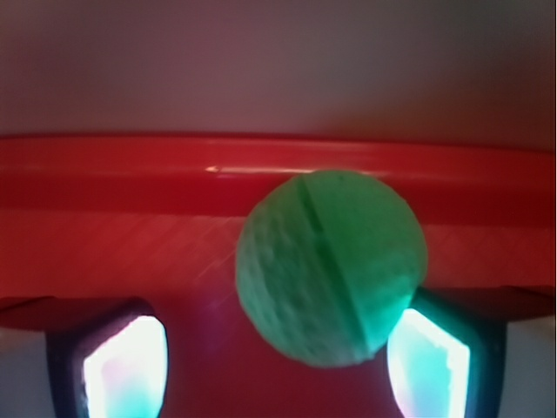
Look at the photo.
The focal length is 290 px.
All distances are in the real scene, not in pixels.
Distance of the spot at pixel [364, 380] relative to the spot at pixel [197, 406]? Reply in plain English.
That's roughly 0.047 m.
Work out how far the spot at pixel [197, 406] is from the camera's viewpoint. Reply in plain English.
Roughly 0.077 m.
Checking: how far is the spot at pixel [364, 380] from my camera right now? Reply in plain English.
The spot at pixel [364, 380] sits about 0.078 m away.
